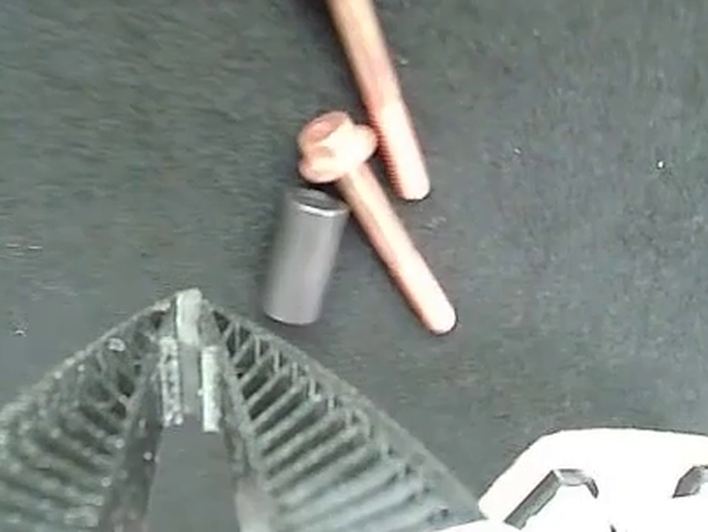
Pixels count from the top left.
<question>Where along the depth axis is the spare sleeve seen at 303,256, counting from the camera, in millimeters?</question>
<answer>211 millimeters</answer>
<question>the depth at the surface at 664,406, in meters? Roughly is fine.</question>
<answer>0.26 meters</answer>
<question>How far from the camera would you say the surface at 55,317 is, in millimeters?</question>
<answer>207 millimeters</answer>
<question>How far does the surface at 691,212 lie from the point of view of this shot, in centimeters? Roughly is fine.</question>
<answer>23 centimeters</answer>
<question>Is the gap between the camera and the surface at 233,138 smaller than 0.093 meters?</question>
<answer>No</answer>
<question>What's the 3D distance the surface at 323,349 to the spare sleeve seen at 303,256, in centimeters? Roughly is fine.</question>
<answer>3 centimeters</answer>
